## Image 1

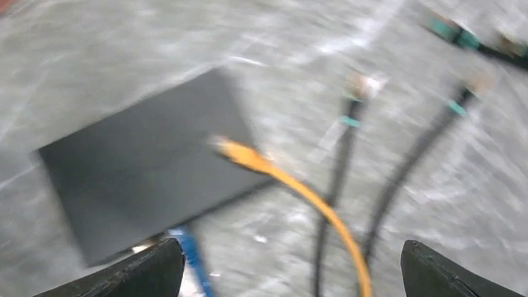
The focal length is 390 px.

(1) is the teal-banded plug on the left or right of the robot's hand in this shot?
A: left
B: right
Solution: B
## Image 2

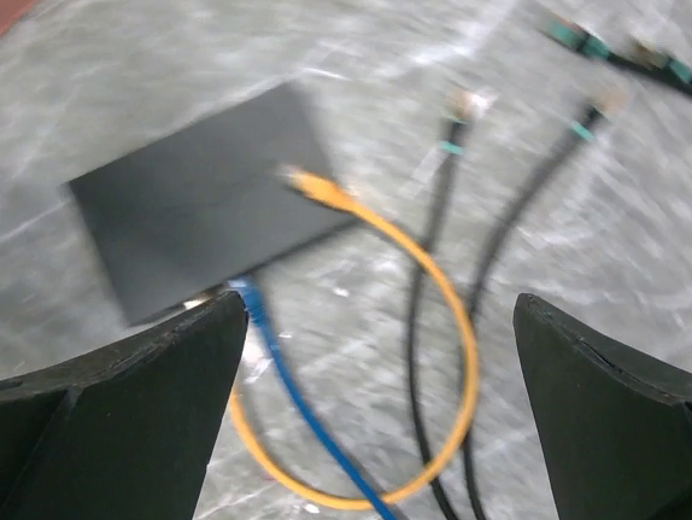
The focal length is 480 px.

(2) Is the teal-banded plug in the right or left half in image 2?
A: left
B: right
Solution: B
